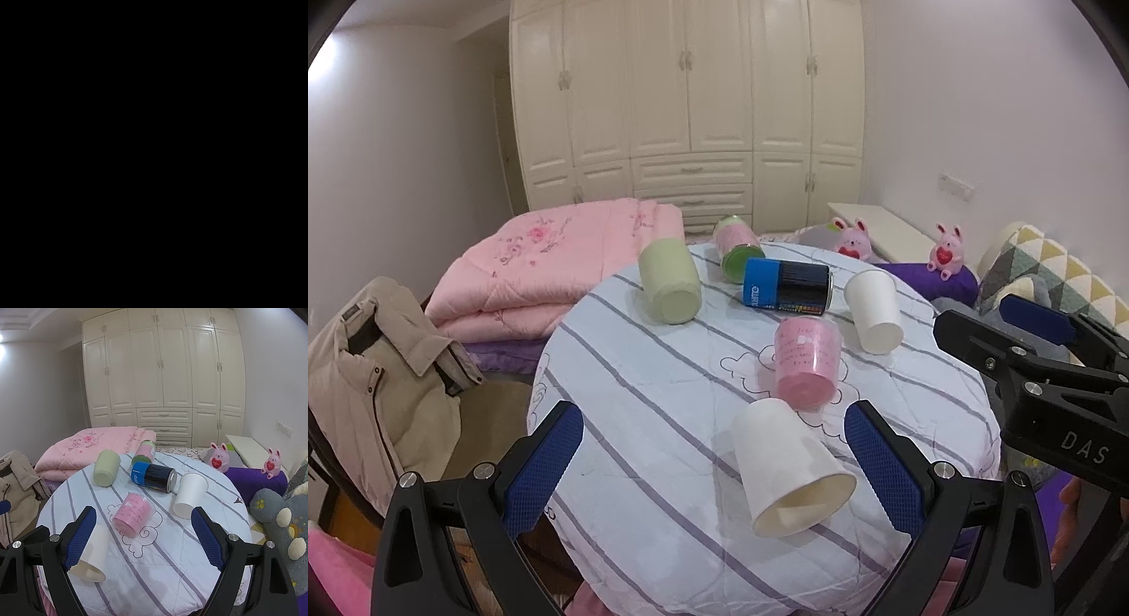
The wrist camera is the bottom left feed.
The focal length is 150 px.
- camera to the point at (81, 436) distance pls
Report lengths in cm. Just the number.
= 134.8
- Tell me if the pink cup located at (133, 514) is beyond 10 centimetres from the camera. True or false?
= true
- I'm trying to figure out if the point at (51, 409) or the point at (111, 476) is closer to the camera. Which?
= point at (111, 476)
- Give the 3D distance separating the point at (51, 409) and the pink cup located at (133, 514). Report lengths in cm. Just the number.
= 304.7
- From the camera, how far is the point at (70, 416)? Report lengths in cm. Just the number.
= 286.5
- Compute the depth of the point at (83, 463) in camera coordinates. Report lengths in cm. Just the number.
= 92.3
